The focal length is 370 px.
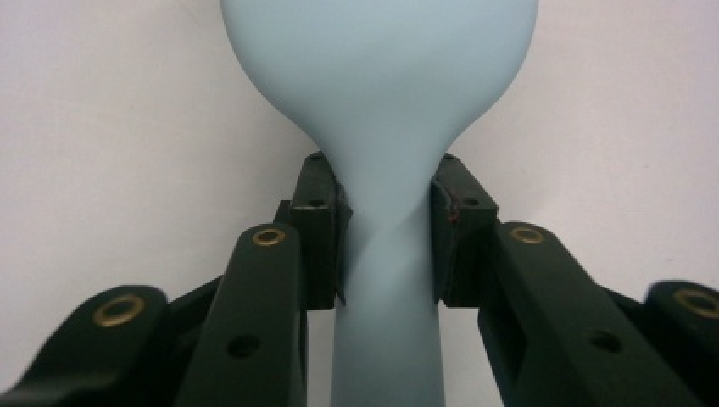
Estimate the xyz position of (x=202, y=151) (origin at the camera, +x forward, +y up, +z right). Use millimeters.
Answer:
(146, 21, -63)

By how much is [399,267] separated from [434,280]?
0.033 feet

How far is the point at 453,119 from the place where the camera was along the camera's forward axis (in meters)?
0.084

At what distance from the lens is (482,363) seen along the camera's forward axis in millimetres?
127

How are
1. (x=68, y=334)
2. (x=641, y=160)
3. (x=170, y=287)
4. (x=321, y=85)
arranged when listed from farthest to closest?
(x=641, y=160) > (x=170, y=287) > (x=321, y=85) > (x=68, y=334)

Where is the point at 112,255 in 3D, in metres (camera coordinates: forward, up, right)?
(0.133, -0.019, -0.090)

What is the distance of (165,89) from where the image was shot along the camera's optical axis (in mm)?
154

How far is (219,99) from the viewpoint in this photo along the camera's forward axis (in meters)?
0.154

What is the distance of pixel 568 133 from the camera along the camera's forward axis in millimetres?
154

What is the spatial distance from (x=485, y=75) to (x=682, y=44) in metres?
0.160

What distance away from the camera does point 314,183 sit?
0.093m

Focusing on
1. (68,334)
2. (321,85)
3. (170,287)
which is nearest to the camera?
(68,334)

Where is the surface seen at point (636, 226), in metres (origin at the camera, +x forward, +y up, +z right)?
(0.143, -0.009, 0.109)

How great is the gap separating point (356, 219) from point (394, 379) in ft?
0.126

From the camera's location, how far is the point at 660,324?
0.061 meters

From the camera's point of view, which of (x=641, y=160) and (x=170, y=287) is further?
(x=641, y=160)

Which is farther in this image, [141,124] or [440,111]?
[141,124]

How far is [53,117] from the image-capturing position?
14.9 cm

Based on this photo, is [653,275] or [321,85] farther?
[653,275]

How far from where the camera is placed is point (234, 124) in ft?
0.493

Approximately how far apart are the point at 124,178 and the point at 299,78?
4.13 inches

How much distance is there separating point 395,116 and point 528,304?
1.78 inches

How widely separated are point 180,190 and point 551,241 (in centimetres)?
12.8
